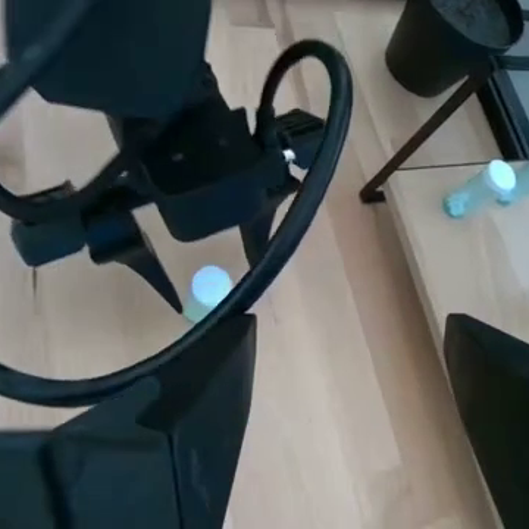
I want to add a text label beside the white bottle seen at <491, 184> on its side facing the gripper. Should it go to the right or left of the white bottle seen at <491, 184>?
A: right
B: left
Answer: B
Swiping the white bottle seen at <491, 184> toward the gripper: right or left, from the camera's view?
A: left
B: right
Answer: A
